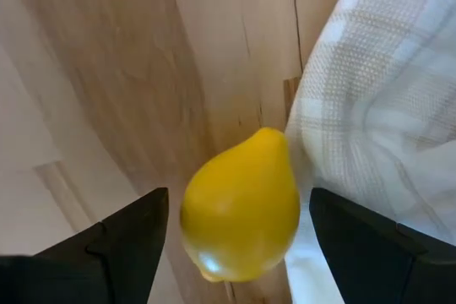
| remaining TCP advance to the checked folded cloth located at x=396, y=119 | 0.010 metres |
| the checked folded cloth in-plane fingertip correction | Right 0.060 metres and up 0.031 metres |
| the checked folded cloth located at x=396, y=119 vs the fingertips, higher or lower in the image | Higher |
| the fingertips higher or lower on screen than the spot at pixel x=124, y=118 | Lower |
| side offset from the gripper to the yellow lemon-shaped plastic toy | Left 0.003 metres |
